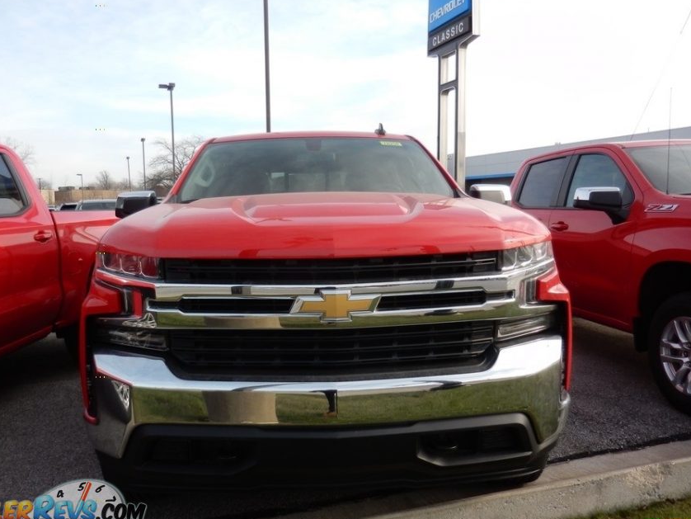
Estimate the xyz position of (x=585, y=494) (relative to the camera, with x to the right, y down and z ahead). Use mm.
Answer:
(1129, 1110, 2511)

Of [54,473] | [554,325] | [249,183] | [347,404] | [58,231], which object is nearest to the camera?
[347,404]

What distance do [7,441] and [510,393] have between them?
2.93m

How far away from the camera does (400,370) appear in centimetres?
200

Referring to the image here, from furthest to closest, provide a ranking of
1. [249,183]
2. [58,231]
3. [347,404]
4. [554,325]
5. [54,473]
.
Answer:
[58,231] > [249,183] > [54,473] > [554,325] > [347,404]

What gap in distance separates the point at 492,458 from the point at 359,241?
0.98m

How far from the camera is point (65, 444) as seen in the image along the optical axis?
3006mm

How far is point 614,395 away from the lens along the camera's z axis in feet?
12.6

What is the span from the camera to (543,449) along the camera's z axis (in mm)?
2134

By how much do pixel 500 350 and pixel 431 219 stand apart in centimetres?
58

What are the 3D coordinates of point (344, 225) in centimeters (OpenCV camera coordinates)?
(-1, -13, 203)

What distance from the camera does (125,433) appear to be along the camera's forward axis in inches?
75.5

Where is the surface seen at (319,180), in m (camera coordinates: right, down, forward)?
(-0.16, -0.50, 3.28)

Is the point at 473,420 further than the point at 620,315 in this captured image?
No

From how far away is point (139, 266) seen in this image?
2001 mm

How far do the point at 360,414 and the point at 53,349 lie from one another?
4414 mm

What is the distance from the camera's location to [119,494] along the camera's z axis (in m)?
2.33

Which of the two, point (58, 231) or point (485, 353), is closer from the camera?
point (485, 353)

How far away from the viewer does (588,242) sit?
4.61 m

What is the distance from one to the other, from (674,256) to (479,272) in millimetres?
2314

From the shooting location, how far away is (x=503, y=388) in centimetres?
199

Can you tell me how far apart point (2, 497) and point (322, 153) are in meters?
2.63

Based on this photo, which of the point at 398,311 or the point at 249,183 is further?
the point at 249,183
